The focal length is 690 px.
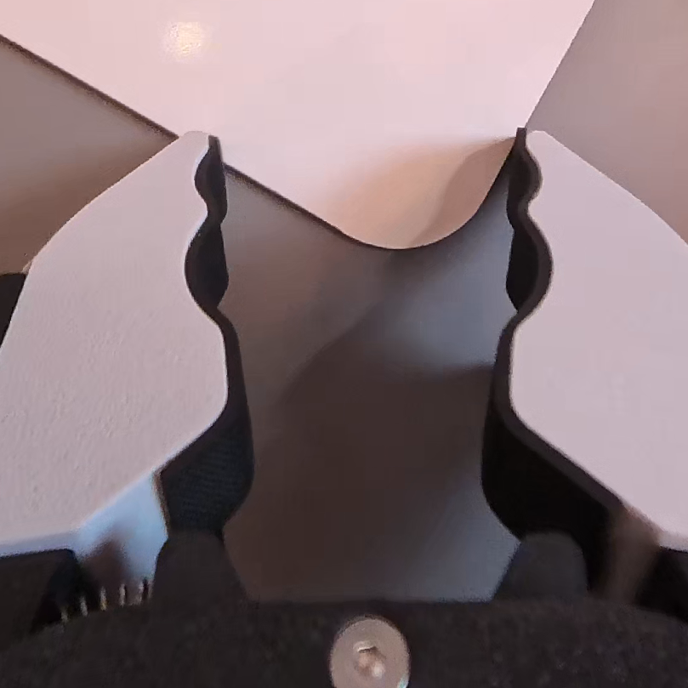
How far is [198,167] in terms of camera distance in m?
0.11

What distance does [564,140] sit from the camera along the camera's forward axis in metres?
0.14

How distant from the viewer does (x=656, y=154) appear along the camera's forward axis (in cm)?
13.7

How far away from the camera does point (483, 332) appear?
0.490ft

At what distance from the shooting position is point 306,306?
5.93 inches

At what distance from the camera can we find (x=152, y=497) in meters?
0.07

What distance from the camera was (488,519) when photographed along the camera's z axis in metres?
0.16

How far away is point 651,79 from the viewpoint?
0.13 meters

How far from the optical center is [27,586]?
6.5cm

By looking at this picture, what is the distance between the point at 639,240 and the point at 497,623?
60 millimetres

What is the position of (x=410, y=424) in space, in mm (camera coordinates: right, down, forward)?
(15, 15, 156)

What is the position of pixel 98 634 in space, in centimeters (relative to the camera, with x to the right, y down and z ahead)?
(-1.8, 2.0, 5.8)

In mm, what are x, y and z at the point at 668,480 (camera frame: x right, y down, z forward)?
(31, 12, 70)
